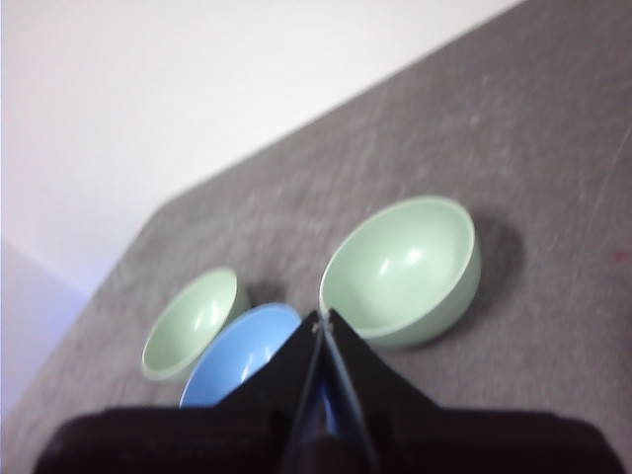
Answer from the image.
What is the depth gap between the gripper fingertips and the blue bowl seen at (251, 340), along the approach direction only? 24.7 centimeters in the pointing direction.
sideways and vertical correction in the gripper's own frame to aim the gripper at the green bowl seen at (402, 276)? Shift 7.3 centimeters right and 11.1 centimeters down.
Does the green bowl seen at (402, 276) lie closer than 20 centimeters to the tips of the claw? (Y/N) N
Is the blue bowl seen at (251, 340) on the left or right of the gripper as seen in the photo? Left, no doubt.
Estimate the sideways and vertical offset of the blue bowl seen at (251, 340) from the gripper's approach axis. Shift 6.9 centimeters left and 17.6 centimeters down.
